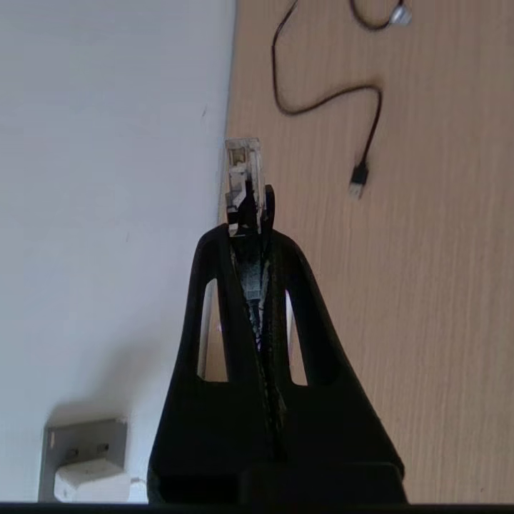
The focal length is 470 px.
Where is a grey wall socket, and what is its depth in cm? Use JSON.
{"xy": [81, 439], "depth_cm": 44.7}
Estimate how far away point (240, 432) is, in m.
0.073
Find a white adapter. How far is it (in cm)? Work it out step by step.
Location: (92, 480)
Edges: (54, 480), (129, 480)
Span in the image = 129 - 54 = 75 px
Actual span ≈ 6.7 cm
Distance = focal length × actual span / span in the image = 470 × 6.7 / 75 = 42.0 cm
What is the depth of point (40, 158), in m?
0.426
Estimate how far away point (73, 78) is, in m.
0.443
